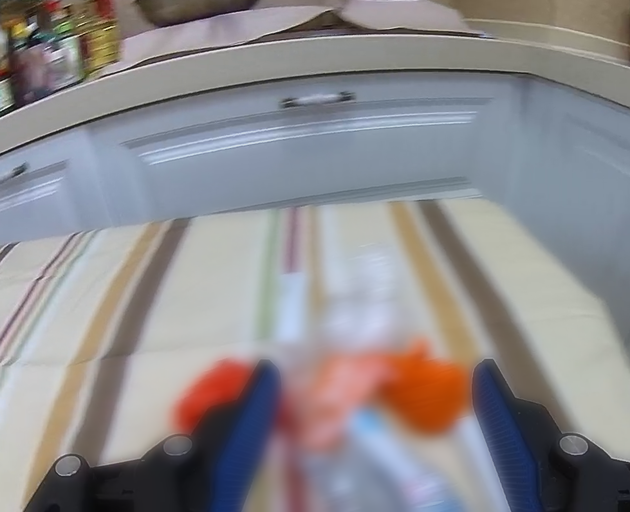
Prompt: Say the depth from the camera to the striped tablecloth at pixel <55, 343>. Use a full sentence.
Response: The striped tablecloth at pixel <55, 343> has a depth from the camera of 290 millimeters.

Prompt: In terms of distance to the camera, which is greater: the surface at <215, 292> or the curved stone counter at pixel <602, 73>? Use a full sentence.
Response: Between the surface at <215, 292> and the curved stone counter at pixel <602, 73>, the object deeper in the scene is the curved stone counter at pixel <602, 73>.

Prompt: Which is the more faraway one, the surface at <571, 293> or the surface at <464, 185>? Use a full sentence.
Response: Of the surface at <571, 293> and the surface at <464, 185>, the one sitting further away is the surface at <464, 185>.

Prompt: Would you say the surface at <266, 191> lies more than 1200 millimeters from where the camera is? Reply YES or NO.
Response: NO.

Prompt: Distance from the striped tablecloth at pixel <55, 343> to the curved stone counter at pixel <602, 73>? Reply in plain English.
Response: Straight-line distance, the curved stone counter at pixel <602, 73> to the striped tablecloth at pixel <55, 343>: 750 millimeters.

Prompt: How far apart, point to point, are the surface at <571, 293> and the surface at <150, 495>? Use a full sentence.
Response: The vector from the surface at <571, 293> to the surface at <150, 495> has a length of 323 millimeters.

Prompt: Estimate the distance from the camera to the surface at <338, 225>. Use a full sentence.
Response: Looking through the camera, the surface at <338, 225> is about 405 millimeters away.

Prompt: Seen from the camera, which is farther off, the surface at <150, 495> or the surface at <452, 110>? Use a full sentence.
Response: Of the surface at <150, 495> and the surface at <452, 110>, the one sitting further away is the surface at <452, 110>.

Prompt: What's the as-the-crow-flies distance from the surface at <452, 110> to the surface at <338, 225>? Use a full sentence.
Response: From the surface at <452, 110> to the surface at <338, 225> it is 414 millimeters.

